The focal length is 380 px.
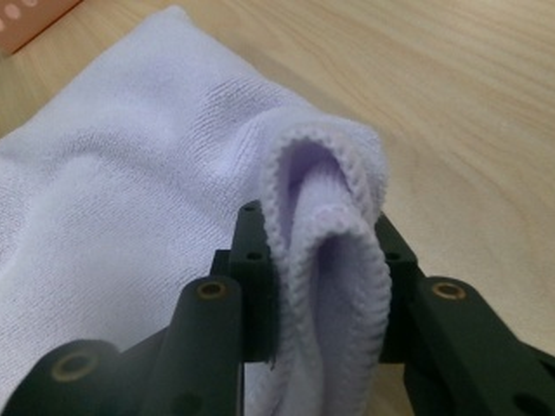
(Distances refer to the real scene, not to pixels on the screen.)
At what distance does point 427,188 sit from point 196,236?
3.07 inches

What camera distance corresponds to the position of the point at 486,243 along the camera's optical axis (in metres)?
0.111

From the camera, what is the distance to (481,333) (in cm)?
5.8

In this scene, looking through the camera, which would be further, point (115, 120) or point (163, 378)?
point (115, 120)

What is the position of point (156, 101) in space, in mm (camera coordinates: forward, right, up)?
(148, -47, 42)

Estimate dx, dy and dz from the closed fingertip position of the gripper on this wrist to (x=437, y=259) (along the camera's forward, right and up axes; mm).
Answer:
(1, 41, -9)

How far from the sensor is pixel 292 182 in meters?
0.085

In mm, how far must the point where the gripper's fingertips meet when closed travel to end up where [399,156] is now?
49

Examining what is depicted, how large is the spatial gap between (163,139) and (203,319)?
0.297 feet

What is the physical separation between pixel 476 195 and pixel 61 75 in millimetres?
258

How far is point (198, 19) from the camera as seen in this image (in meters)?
0.221

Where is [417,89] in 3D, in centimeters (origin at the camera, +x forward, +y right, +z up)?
(14.5, 5.4, 4.6)

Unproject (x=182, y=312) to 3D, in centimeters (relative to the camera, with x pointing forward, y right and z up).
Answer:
(6.3, -1.6, -1.8)

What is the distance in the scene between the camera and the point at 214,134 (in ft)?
0.421

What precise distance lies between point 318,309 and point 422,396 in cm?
2.5

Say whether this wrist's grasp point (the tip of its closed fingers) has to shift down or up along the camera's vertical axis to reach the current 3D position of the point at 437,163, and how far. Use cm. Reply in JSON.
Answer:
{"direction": "up", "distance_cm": 2.1}

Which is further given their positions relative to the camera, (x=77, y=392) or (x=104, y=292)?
(x=104, y=292)

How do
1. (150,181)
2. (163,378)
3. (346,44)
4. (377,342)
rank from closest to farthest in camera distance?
1. (163,378)
2. (377,342)
3. (150,181)
4. (346,44)

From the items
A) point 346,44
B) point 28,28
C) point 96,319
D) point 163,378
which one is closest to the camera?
point 163,378

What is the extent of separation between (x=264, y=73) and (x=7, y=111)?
190 mm

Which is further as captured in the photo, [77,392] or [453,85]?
[453,85]

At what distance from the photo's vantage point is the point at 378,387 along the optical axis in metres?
0.096

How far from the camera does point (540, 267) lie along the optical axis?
0.103 metres

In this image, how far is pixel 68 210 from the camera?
129mm

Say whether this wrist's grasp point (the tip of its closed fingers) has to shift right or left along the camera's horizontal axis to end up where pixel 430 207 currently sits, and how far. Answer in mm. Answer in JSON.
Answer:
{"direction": "right", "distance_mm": 42}

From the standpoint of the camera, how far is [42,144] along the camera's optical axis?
14.4 cm
